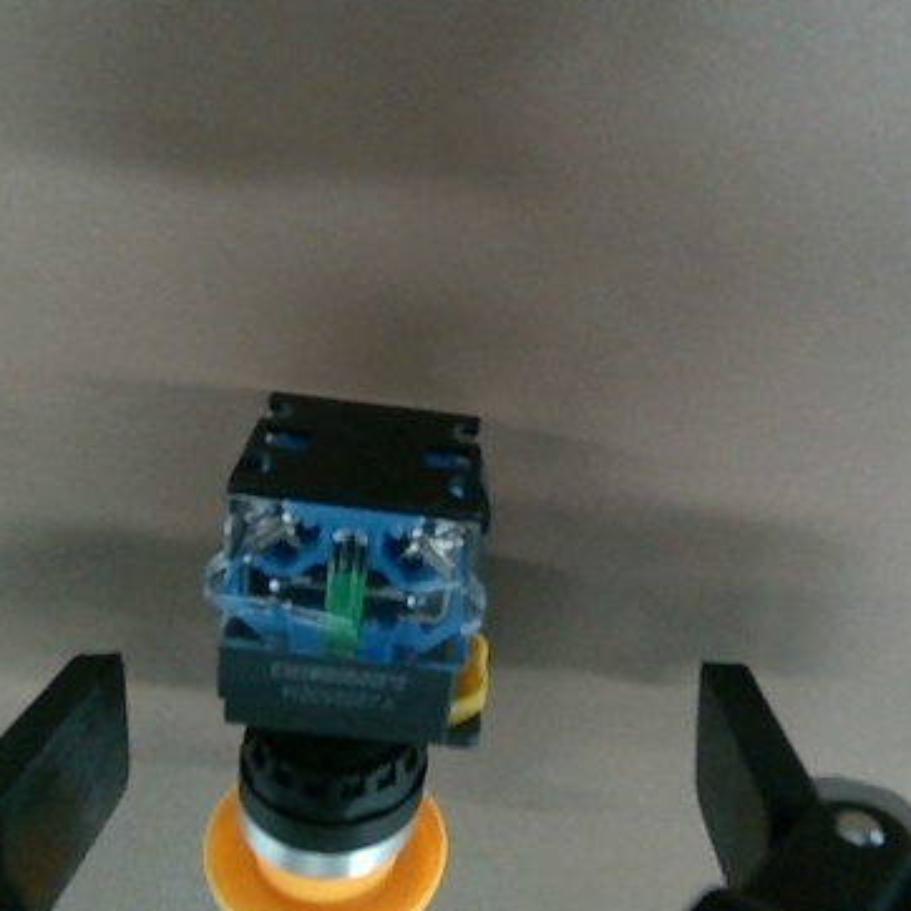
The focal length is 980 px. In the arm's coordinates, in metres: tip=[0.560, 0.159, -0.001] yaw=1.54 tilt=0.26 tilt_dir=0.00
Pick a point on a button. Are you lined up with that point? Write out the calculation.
Button: pixel (348, 655)
Spot straight below the gripper: (420, 683)
Gap right in the picture: about -0.008 m
Gap up in the picture: about 0.026 m
Picture right, in the arm's axes = (cos(yaw), sin(yaw)) = (cos(1.54), sin(1.54)) = (0.031, 1.000)
Picture up, in the arm's axes = (-sin(yaw), cos(yaw)) = (-1.000, 0.031)
Move = gap right * picture right + gap up * picture up = -0.008 * (0.031, 1.000) + 0.026 * (-1.000, 0.031) = (-0.026, -0.007) m
New position = tip + move = (0.560, 0.159) + (-0.026, -0.007) = (0.534, 0.152) m
Distance to move = sqrt((-0.026)^2 + (-0.007)^2) = 0.027 m
Lined up (within 0.02 m)? 0.027 >= 0.02, so no
